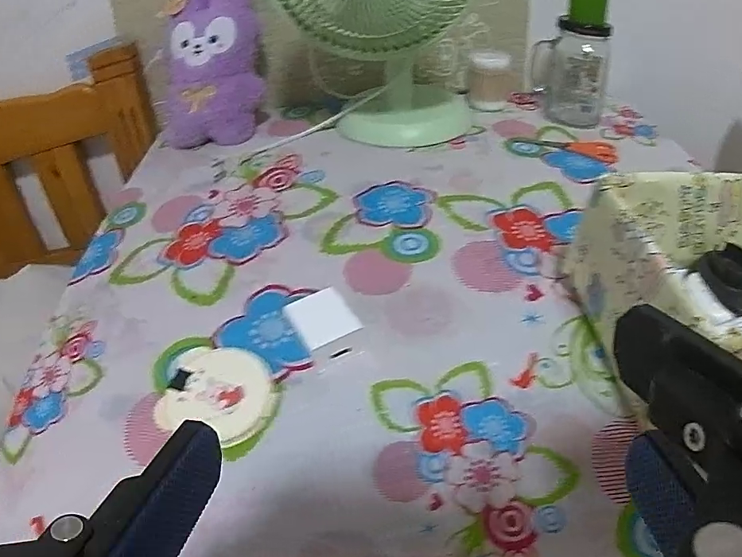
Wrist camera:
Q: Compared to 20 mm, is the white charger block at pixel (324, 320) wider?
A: yes
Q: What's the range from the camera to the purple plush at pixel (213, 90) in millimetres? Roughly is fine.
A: about 520 mm
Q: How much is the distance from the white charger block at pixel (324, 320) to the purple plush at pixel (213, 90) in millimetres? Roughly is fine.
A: about 382 mm
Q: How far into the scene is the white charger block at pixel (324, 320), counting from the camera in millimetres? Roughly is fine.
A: about 309 mm
